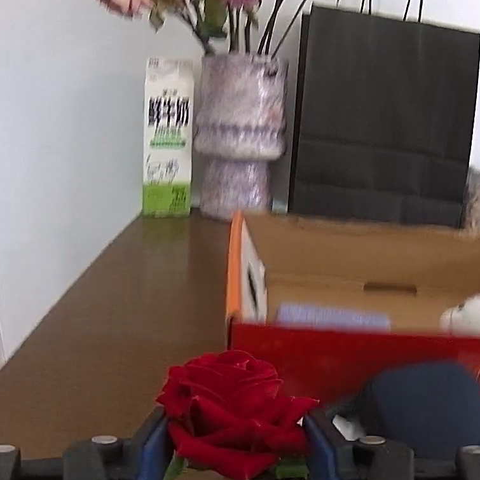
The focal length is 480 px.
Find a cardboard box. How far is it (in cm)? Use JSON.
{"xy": [408, 274], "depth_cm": 47.2}
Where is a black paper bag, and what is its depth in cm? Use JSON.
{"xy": [387, 91], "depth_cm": 59.8}
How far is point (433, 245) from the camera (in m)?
0.46
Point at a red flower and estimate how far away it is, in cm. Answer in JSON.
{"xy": [231, 423], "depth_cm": 12.7}
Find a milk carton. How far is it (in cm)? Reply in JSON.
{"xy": [168, 79], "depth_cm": 62.3}
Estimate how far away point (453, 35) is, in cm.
54.7
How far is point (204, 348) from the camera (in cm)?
36.0
